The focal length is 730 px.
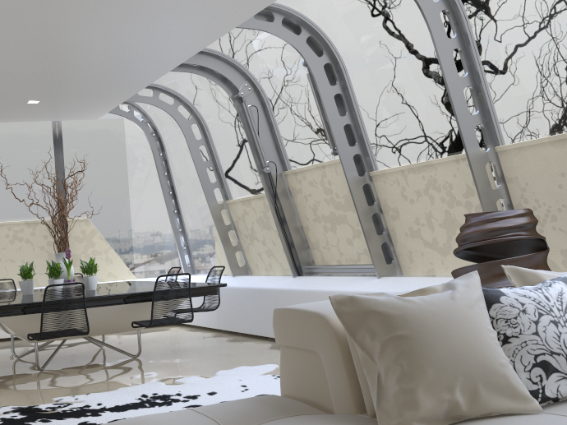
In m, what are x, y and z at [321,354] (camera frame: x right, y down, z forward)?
(0.15, 0.56, 2.88)

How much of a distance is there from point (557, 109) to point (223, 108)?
461 centimetres

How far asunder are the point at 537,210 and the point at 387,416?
3548 mm

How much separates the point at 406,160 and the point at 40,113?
461cm

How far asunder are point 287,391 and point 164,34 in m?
3.74

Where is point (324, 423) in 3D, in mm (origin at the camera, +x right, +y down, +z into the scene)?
(142, 724, 2487)

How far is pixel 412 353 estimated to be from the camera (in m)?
2.47

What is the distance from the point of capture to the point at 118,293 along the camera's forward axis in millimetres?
6710

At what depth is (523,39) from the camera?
525cm

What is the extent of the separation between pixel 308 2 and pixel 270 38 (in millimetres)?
875

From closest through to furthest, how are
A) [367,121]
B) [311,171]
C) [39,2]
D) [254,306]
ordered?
[39,2] → [367,121] → [311,171] → [254,306]

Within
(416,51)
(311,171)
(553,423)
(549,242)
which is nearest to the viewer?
(553,423)

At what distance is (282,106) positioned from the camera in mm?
7949

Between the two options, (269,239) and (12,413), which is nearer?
(12,413)

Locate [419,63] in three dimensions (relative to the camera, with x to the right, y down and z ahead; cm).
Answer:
(111, -122, 611)

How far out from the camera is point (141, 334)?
32.4ft

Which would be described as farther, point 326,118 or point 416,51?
point 326,118

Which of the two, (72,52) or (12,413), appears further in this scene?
(72,52)

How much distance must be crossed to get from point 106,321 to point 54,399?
1577 mm

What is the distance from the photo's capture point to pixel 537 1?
5069 millimetres

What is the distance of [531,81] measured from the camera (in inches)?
209

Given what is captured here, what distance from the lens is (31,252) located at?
10615mm

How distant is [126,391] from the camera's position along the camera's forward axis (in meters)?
5.79
